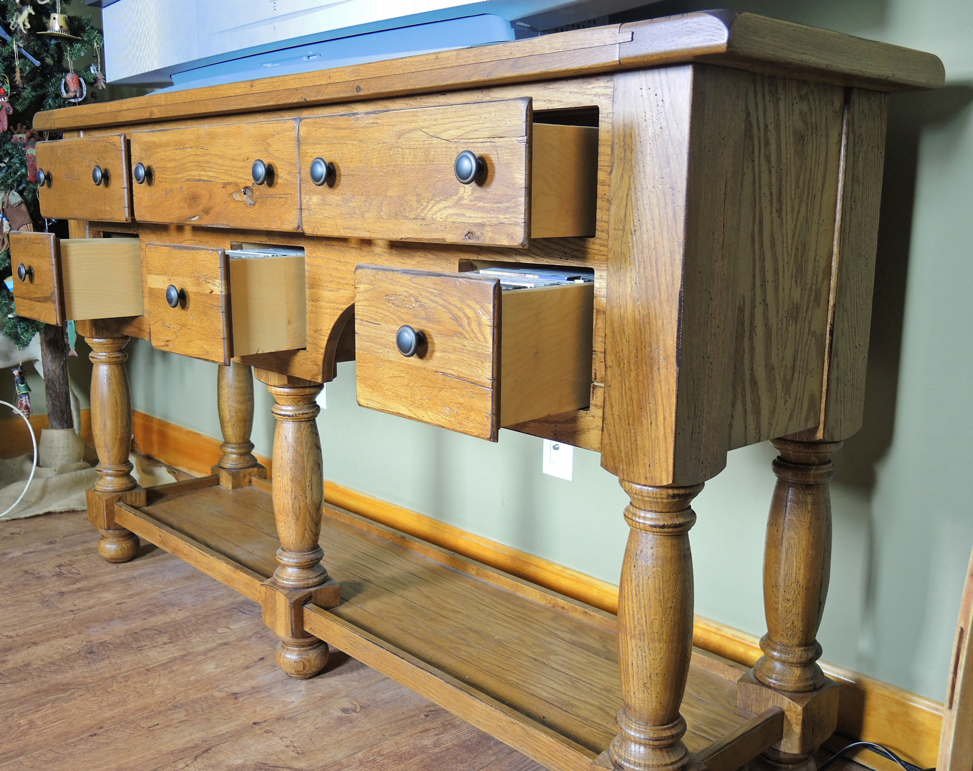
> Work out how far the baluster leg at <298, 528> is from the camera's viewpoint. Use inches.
about 90.7in
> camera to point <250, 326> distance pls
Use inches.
about 80.0in
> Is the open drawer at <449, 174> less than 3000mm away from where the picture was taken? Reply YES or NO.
YES
